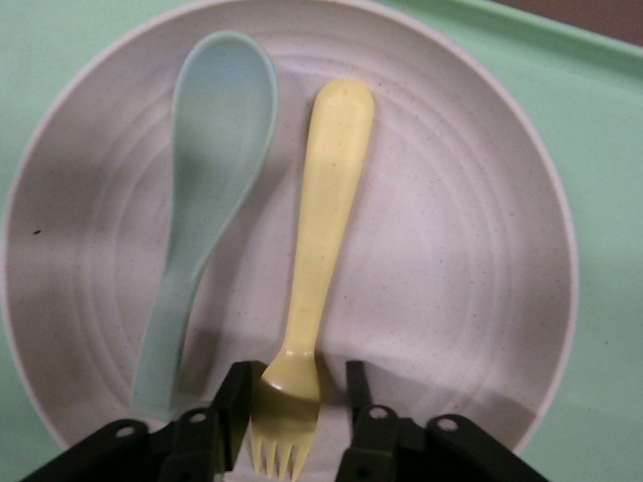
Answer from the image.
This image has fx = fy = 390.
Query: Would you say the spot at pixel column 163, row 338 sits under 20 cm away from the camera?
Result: Yes.
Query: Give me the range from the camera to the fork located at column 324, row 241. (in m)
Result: 0.142 m.
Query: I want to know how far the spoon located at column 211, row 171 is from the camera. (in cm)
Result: 13.7 cm.
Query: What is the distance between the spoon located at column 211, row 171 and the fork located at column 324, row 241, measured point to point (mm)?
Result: 47 mm.
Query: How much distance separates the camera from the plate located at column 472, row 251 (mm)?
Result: 149 mm.
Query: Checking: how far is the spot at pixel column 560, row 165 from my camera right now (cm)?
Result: 14.5 cm.
